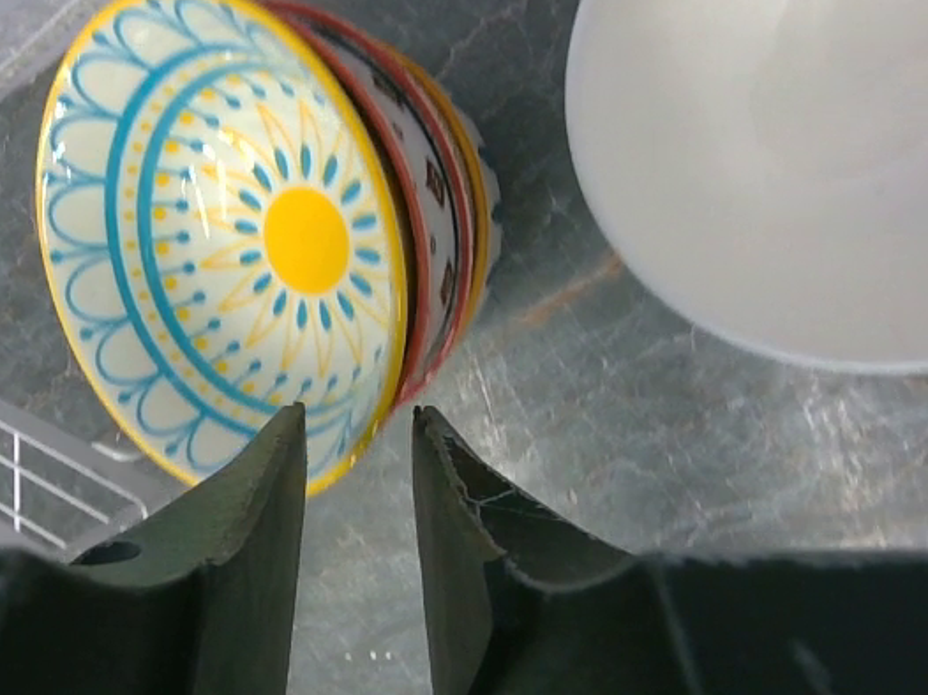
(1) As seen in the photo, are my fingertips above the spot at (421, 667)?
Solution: Yes.
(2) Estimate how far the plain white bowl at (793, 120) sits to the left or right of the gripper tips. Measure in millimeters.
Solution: 108 mm to the right.
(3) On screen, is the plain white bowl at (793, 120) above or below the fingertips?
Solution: Above.
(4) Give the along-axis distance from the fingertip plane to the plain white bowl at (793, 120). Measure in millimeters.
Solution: 69 mm.
